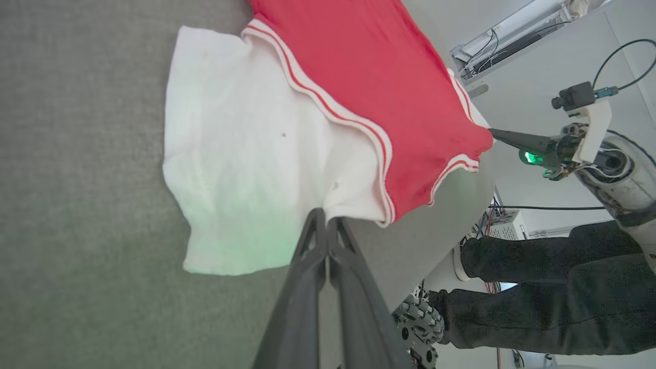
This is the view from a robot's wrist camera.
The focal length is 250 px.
Q: So how far away from us is the point at 285,32 in this picture?
[a] 6.7 cm [b] 13.7 cm [c] 19.5 cm [d] 9.6 cm
A: c
Q: So how far away from us is the point at 175,322 in this picture?
[a] 12.8 cm [b] 26.8 cm
A: a
Q: So how far away from us is the point at 82,308 in this picture?
[a] 10.6 cm [b] 18.0 cm
A: a
Q: So how far away from us is the point at 202,330 in this picture?
[a] 22.8 cm [b] 13.6 cm
A: b
